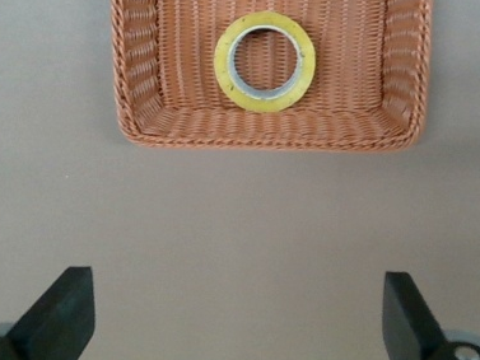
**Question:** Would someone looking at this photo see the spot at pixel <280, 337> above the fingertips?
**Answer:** no

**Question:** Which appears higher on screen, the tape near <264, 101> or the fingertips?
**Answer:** the tape near <264, 101>

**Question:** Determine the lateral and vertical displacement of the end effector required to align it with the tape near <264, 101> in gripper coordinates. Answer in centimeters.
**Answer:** right 0.3 cm / up 4.0 cm

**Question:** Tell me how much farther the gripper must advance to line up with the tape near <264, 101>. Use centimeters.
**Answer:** about 39.7 cm

